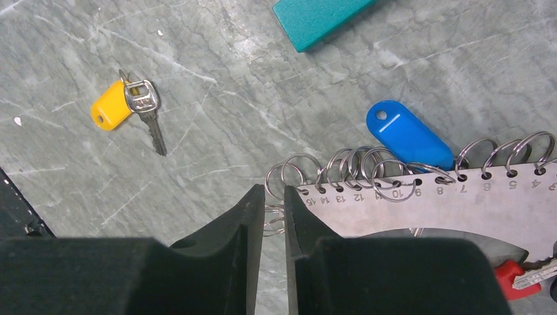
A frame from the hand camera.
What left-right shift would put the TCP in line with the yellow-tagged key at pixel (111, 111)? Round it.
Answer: left by 12 cm
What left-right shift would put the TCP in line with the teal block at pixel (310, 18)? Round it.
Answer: right by 2 cm
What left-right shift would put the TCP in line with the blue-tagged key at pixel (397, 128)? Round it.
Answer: right by 6 cm
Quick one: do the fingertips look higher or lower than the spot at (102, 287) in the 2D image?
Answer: higher
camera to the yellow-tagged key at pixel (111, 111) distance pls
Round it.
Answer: about 20 cm
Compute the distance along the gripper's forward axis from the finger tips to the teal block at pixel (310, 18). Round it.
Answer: about 5 cm
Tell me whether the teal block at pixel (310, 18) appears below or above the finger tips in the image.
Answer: above
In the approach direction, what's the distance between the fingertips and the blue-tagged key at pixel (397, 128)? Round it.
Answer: about 2 cm
